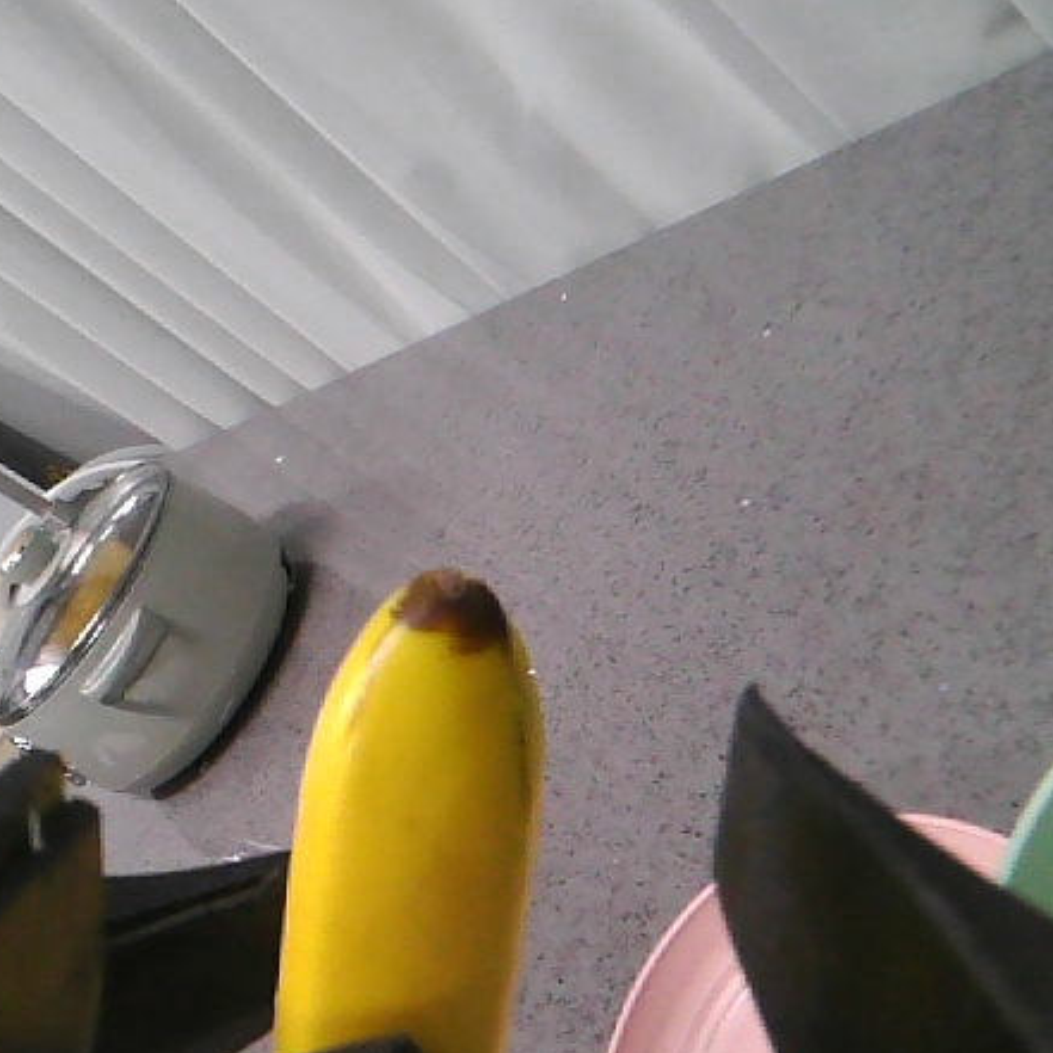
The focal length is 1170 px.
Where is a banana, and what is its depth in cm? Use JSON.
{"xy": [423, 765], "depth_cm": 16.7}
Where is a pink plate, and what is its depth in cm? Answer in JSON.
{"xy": [688, 1039], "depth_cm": 41.7}
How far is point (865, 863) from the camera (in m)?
0.086
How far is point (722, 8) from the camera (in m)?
0.643
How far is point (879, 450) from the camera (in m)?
0.526
